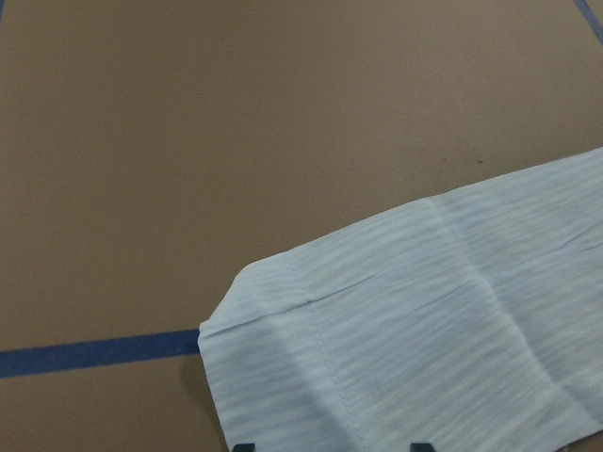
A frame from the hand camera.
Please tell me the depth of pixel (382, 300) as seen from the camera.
19.6 centimeters
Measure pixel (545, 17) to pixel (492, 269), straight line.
22.1 centimeters
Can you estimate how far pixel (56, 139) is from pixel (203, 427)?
14.8 centimeters
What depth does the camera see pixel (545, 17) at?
31.8 centimeters
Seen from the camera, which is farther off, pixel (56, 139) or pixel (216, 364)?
pixel (56, 139)
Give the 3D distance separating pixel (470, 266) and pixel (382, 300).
5.0 centimeters
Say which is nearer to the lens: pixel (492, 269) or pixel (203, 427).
pixel (203, 427)
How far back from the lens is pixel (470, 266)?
21.2 centimeters
